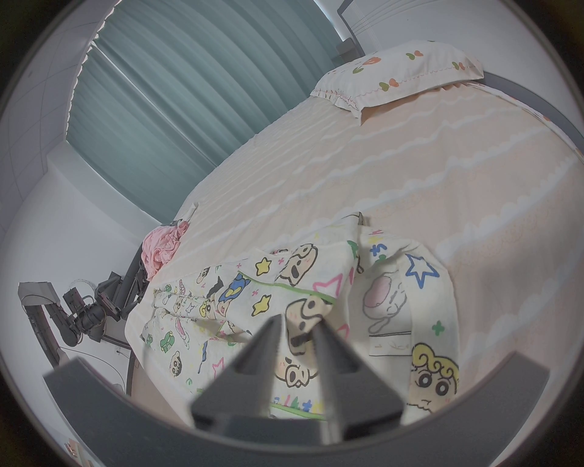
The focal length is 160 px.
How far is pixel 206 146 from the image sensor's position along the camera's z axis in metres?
1.366

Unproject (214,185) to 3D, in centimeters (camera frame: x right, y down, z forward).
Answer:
(-42.9, -27.3, 80.2)

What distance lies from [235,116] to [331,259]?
5.304 feet

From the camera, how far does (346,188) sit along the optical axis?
19.3 centimetres

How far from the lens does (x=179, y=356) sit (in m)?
0.179

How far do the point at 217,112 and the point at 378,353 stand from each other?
174.4 centimetres

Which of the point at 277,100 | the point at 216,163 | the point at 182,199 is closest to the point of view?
the point at 277,100

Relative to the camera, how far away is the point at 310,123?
44.9cm

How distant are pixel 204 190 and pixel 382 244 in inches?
42.06

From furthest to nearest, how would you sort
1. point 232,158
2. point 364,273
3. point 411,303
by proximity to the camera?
point 232,158, point 364,273, point 411,303

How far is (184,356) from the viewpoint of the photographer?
0.174m

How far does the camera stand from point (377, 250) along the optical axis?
102mm

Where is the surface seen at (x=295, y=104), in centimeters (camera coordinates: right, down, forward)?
(3.2, -112.3, 112.3)

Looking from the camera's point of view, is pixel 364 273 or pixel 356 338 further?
pixel 364 273

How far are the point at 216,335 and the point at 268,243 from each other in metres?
0.140

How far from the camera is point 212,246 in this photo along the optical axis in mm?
341

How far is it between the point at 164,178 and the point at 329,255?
91.14 inches

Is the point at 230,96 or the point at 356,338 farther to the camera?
the point at 230,96

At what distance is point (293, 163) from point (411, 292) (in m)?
0.322

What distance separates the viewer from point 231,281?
19.8 centimetres

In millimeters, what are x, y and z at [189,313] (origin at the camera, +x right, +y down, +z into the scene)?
(-163, 127, 209)

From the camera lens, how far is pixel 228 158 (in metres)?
1.165

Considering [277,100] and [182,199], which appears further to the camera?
[182,199]
